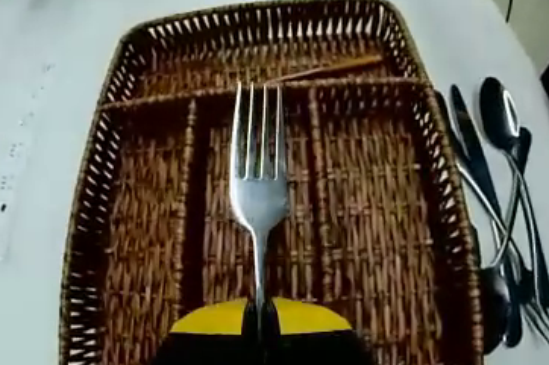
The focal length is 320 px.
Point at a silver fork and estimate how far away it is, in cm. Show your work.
Pixel: (258, 177)
Edge pixels: (232, 206), (287, 206)
Span in pixels = 287 − 232 = 55 px
Actual span ≈ 2.3 cm
Distance = focal length × actual span / span in pixels = 320 × 2.3 / 55 = 13.4 cm
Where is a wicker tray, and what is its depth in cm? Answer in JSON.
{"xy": [373, 246], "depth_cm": 19.9}
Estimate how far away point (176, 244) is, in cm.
18.1
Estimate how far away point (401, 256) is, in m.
0.192
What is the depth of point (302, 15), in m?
0.264
